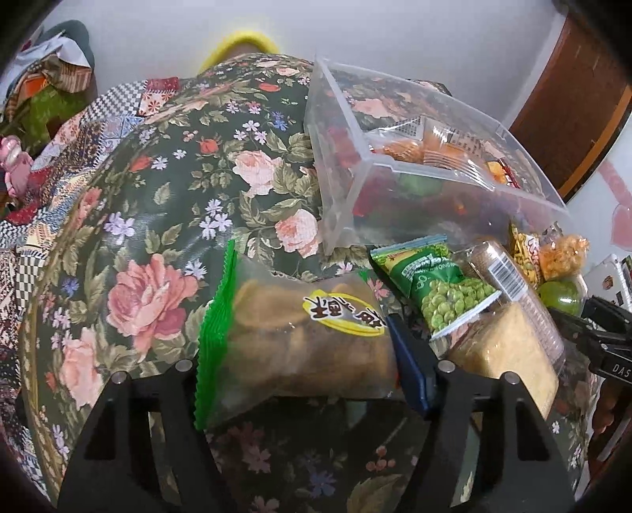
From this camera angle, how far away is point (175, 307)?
0.12 meters

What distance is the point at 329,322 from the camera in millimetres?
86

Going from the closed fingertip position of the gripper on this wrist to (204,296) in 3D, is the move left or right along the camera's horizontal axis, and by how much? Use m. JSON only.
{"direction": "left", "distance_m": 0.065}

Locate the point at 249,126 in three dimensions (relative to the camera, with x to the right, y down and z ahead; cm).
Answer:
(-6.2, -11.8, 19.5)

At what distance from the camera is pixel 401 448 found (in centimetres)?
8.7

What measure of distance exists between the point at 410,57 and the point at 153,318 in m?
1.64

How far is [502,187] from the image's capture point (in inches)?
4.34

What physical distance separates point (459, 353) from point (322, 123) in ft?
0.55

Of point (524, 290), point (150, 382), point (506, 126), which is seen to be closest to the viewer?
point (150, 382)

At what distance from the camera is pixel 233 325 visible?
0.267 ft

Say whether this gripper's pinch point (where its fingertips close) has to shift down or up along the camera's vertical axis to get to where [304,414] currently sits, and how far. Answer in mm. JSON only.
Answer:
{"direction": "down", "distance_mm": 42}

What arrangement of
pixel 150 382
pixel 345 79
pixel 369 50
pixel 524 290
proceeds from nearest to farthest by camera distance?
pixel 150 382 < pixel 524 290 < pixel 345 79 < pixel 369 50

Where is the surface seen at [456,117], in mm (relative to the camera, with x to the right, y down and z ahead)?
(165, -163, 219)

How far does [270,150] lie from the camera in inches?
7.66

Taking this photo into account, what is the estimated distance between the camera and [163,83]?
1.531 feet

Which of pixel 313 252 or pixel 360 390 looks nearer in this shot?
pixel 360 390

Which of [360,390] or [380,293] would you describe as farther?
[380,293]

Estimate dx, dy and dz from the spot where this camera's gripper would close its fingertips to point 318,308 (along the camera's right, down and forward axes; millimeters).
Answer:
(1, -15, -41)

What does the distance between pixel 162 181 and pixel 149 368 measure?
129mm

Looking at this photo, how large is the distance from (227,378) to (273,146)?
0.615 ft

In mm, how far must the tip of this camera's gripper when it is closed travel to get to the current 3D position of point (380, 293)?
42

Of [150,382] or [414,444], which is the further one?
[414,444]

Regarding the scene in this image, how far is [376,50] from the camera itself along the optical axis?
3.161 feet

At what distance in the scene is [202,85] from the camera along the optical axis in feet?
0.87

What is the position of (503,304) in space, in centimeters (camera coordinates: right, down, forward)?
(11.6, 3.0, 11.6)

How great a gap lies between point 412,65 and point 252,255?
159.2cm

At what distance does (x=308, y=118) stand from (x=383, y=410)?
23.8cm
